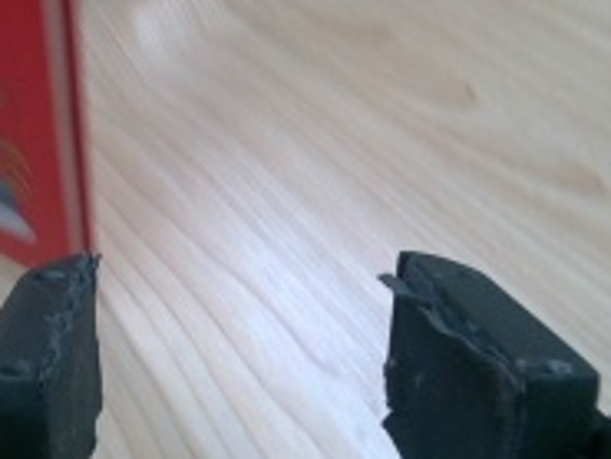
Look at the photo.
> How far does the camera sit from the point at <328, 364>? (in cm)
20
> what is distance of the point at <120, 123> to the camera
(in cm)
25
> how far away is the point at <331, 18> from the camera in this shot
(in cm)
27
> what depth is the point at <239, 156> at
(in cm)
24
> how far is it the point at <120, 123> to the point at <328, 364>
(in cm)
12
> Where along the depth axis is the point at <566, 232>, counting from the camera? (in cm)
21
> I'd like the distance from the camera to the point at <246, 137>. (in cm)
24
